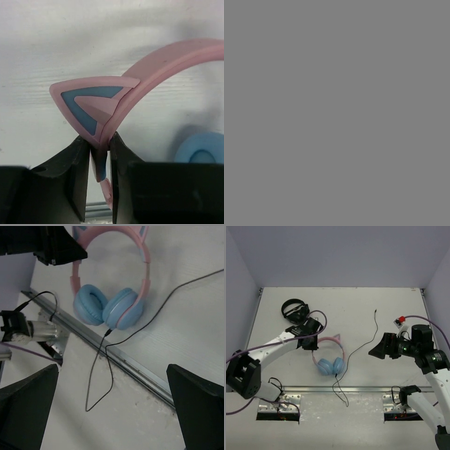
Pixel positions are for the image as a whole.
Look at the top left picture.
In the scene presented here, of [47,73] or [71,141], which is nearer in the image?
[47,73]

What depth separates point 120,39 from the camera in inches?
7.77

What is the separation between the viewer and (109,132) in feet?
0.388

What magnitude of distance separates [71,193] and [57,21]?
0.177 metres

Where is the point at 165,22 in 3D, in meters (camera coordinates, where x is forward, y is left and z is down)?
(0.195, -0.057, -0.095)

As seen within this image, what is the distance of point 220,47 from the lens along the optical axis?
117mm

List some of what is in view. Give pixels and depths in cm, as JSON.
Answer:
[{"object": "pink cat ear", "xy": [91, 101], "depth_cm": 10.8}]

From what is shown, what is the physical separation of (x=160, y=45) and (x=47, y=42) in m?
0.122

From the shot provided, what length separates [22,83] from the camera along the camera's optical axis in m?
0.206

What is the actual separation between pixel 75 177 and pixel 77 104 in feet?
0.161

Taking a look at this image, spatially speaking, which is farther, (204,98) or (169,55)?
(204,98)

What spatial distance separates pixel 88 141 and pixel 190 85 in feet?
0.536

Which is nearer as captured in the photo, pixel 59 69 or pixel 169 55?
pixel 169 55

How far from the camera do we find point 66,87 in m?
0.104

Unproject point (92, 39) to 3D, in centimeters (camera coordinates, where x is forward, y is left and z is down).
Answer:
(19.5, 2.1, -7.7)

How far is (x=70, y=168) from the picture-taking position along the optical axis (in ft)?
0.233

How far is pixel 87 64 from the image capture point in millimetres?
204

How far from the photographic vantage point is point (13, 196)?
31mm
